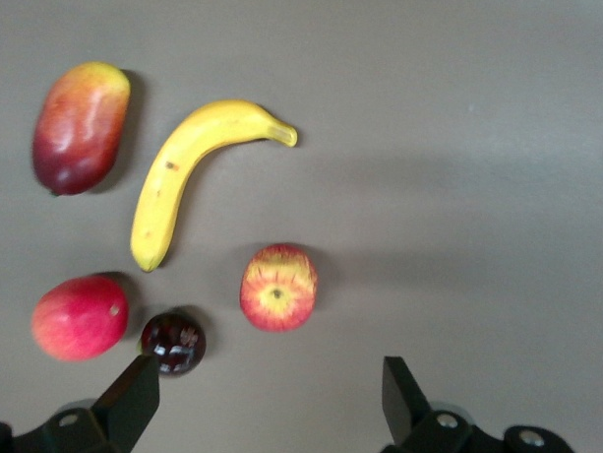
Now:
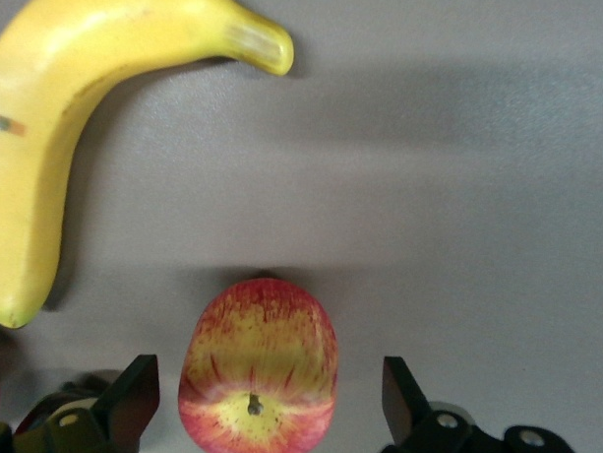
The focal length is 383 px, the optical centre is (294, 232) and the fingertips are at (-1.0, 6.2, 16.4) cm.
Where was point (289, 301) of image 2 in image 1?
[293, 251]
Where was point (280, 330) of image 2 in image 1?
[289, 260]
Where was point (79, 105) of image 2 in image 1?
[200, 159]
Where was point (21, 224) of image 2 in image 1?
[167, 212]
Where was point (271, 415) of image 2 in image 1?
[284, 298]
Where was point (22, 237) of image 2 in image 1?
[166, 219]
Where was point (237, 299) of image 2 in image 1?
[268, 251]
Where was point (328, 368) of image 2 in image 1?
[311, 278]
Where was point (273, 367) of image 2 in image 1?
[286, 272]
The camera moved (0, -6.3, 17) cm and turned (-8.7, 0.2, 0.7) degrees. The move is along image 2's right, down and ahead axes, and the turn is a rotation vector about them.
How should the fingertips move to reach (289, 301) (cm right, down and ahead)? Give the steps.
Match in image 1: (293, 251)
Lens distortion: small
Without the rotation = (293, 251) rotated by (8.7, -0.2, -0.7) degrees = (292, 193)
Shift in y = 193 - 301 = -108 px
Pixels from centre = 193 - 232 = -39 px
Depth = (focal length * move down - pixels from centre * move ahead) / shift = (383 * (-6.3) - (-39) * 17) / (-108) = (-2412.9 - (-663)) / (-108) = -1749.9 / (-108) = 16.2 cm
Right of the camera = (x - centre x) * depth / focal length = (289 - 294) * 16.2 / 383 = -0.2 cm
Down from the camera = (y - centre y) * depth / focal length = (301 - 232) * 16.2 / 383 = 2.9 cm
From the fingertips = (right, down, depth) - fingertips = (-0.2, 2.9, 16.2) - (-1.0, 6.2, 16.4) = (0.8, -3.3, -0.2) cm
If I closed now, would that point be between the fingertips? no
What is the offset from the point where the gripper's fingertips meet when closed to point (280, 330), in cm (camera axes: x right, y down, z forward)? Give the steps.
Match in image 1: (289, 260)
Lens distortion: small
Without the rotation = (289, 260) rotated by (8.7, -0.2, -0.7) degrees = (288, 202)
Shift in y = 202 - 330 = -128 px
Pixels from centre = 202 - 232 = -30 px
Depth = (focal length * move down - pixels from centre * move ahead) / shift = (383 * (-6.3) - (-30) * 17) / (-128) = (-2412.9 - (-510)) / (-128) = -1902.9 / (-128) = 14.9 cm
Right of the camera = (x - centre x) * depth / focal length = (280 - 294) * 14.9 / 383 = -0.5 cm
Down from the camera = (y - centre y) * depth / focal length = (330 - 232) * 14.9 / 383 = 3.8 cm
From the fingertips = (right, down, depth) - fingertips = (-0.5, 3.8, 14.9) - (-1.0, 6.2, 16.4) = (0.5, -2.4, -1.5) cm
If I closed now, would that point be between the fingertips? no
